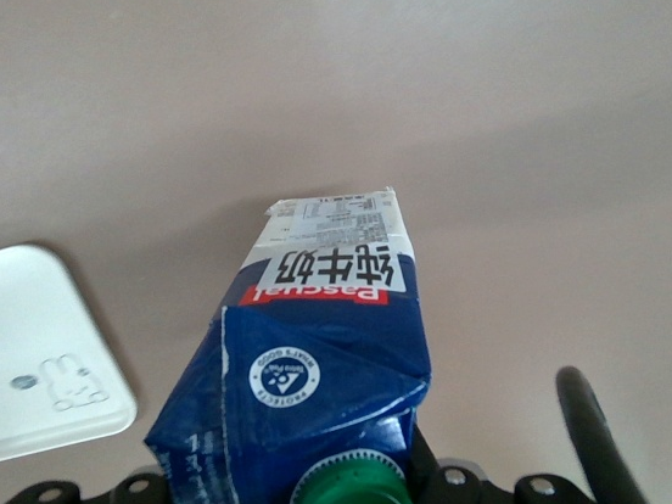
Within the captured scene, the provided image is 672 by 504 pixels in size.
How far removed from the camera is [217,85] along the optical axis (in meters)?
0.385

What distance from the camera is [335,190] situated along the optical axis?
0.418 meters

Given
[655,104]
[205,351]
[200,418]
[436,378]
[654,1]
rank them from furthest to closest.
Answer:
[436,378] > [655,104] > [654,1] > [205,351] > [200,418]

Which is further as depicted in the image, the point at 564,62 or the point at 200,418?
the point at 564,62

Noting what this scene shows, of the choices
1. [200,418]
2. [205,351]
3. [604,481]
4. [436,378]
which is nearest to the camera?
[604,481]

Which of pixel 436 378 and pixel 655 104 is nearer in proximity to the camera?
pixel 655 104

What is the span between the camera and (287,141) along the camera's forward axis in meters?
0.402

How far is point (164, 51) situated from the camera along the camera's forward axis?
375 millimetres

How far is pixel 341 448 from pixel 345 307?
0.157 ft

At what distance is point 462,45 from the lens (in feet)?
1.229

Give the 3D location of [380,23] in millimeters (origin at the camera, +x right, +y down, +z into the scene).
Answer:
(35, -178, 369)

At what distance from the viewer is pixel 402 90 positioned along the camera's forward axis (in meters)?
0.387

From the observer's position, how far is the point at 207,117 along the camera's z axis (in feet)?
1.292

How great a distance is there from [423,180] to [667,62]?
8.64 inches

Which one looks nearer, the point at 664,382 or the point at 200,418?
the point at 200,418

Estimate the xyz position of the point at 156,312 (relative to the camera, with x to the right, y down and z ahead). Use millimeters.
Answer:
(-174, 59, 460)

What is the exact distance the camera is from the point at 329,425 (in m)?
0.114

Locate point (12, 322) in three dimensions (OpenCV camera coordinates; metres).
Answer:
(-0.310, 0.067, 0.453)

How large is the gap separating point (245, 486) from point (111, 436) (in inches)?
18.94

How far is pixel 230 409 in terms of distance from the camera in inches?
4.63

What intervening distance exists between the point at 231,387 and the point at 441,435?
460 mm

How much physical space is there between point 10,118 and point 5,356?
233 millimetres

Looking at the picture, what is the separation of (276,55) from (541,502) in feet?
1.182
